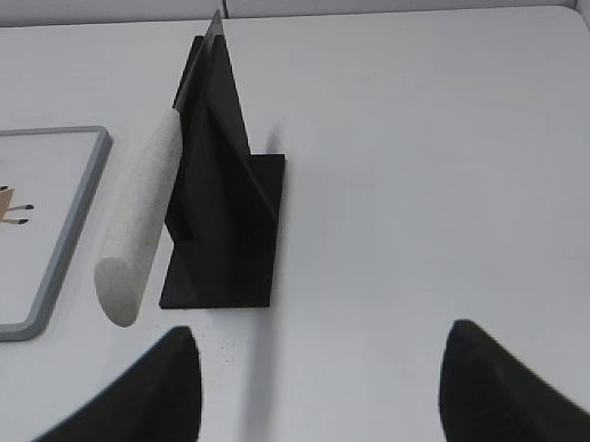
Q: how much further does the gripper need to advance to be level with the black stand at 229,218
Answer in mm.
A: ~280 millimetres
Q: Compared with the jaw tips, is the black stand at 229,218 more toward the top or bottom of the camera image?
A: top
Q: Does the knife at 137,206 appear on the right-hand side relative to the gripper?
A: no
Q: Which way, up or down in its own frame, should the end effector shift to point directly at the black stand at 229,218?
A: down
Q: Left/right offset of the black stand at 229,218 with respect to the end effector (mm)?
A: left: 63 millimetres
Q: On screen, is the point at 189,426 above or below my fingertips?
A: below
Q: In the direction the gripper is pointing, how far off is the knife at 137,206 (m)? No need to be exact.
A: ~0.15 metres
